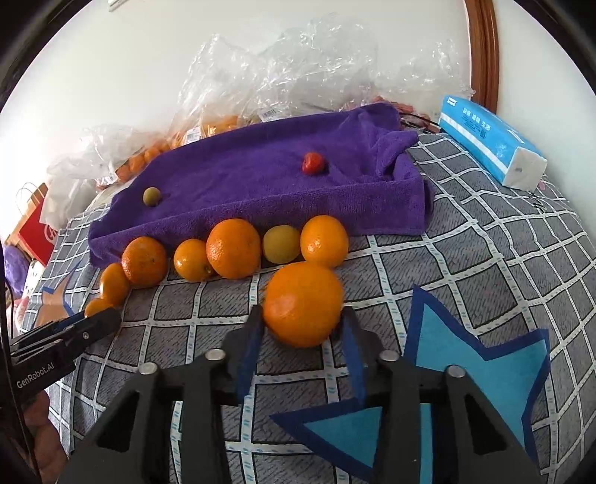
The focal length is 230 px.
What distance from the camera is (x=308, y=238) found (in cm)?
14.1

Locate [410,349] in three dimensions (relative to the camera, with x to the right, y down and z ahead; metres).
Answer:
(0.057, 0.051, 0.105)

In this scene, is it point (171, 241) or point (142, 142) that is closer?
point (171, 241)

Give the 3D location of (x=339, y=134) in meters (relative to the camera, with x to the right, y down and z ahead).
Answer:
(0.047, -0.155, 0.270)

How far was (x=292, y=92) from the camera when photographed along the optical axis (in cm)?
29.2

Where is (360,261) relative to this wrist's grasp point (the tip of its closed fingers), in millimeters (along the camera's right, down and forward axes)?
(37, -31, 20)

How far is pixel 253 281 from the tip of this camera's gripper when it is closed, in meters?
0.045

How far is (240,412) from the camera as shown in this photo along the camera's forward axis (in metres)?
0.093

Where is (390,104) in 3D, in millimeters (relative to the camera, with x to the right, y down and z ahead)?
(123, -210, 258)

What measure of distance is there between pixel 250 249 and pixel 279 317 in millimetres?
60

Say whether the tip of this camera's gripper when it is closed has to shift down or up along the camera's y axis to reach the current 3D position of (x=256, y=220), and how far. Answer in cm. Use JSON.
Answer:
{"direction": "up", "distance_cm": 5.9}

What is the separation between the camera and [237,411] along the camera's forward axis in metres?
0.094

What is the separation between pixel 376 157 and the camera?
0.202 metres

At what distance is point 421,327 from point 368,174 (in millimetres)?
146

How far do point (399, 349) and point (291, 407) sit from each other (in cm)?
6.3

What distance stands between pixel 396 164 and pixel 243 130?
0.734 ft

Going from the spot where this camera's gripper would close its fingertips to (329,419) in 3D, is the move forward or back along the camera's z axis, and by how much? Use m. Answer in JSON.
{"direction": "back", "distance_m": 0.044}

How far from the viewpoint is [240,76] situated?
316mm

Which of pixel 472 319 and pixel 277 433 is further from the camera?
pixel 472 319

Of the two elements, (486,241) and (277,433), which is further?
(486,241)

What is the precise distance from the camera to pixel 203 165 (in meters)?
0.290

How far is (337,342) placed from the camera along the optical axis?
0.380ft

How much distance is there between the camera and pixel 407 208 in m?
0.146

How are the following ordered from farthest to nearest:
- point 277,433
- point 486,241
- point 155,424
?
point 486,241
point 277,433
point 155,424

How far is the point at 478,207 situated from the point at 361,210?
115mm

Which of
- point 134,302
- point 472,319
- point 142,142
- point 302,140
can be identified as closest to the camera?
point 472,319

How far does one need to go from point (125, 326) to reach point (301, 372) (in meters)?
0.145
